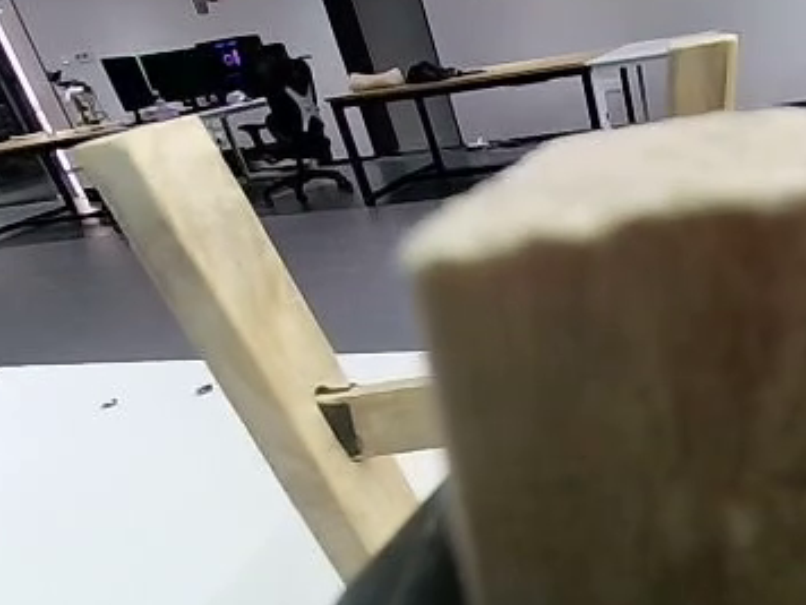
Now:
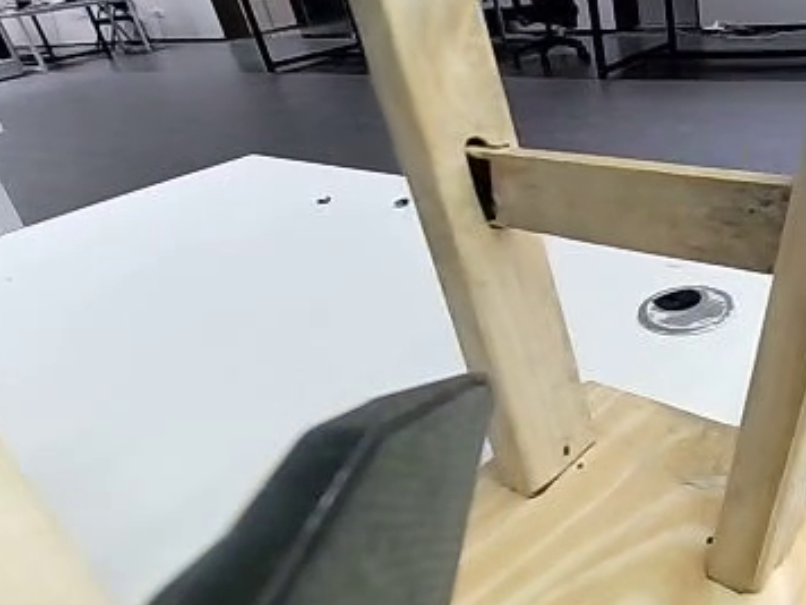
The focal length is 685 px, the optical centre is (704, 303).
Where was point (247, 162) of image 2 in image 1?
[1, 377]
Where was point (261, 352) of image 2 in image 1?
[90, 573]
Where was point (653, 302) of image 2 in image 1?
hidden
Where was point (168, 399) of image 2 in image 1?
out of view
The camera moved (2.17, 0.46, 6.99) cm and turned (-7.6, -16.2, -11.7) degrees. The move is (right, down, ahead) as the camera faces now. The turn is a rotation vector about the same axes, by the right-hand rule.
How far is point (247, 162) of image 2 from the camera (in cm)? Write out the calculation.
Same point in image 1: (1, 377)
Lens distortion: too large to triangulate
Estimated depth ≈ 74.2 cm
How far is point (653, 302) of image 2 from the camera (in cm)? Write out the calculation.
Same point in image 1: hidden, so can't triangulate
Estimated depth ≈ 41.0 cm
